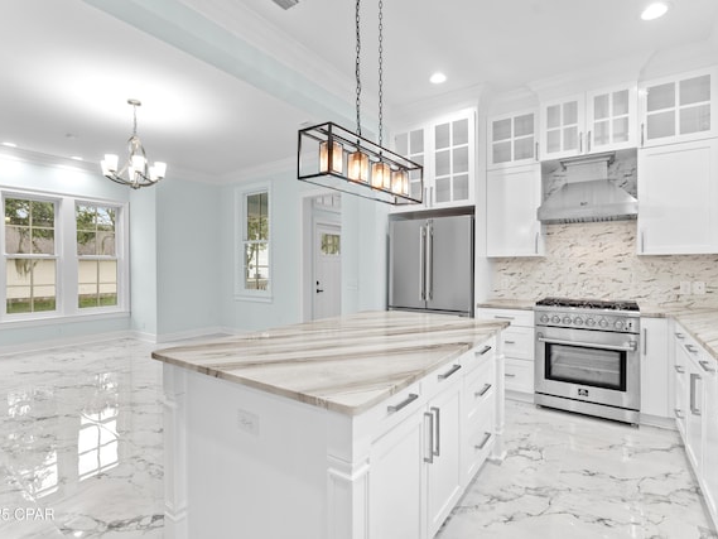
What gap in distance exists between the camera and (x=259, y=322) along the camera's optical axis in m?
6.89

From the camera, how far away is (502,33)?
299cm

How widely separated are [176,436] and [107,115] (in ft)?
13.2

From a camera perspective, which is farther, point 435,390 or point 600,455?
point 600,455

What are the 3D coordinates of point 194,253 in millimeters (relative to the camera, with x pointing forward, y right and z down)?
(7112, -2865, -287)

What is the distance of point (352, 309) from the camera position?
4839 mm

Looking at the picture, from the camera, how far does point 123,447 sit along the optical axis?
2824 mm

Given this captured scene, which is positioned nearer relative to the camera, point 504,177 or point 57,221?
point 504,177

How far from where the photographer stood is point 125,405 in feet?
12.0

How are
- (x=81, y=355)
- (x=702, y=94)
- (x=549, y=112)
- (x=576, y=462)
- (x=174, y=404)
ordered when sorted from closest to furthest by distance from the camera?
(x=174, y=404), (x=576, y=462), (x=702, y=94), (x=549, y=112), (x=81, y=355)

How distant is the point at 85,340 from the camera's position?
648 cm

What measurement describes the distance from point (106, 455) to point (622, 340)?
3805mm

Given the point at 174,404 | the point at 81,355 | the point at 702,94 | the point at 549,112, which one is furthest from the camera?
the point at 81,355

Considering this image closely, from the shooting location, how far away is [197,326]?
7.16 metres

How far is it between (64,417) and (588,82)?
532cm

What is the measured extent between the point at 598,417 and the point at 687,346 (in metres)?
1.05

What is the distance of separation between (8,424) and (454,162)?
4.46m

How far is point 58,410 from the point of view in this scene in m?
3.55

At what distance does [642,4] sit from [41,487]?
186 inches

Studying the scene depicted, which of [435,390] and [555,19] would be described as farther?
[555,19]

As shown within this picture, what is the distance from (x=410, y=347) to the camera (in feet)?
6.13

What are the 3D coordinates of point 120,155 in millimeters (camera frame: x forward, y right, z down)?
(5889, -3438, -1639)

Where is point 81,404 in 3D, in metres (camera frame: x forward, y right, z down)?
(3.71, -2.52, 1.22)
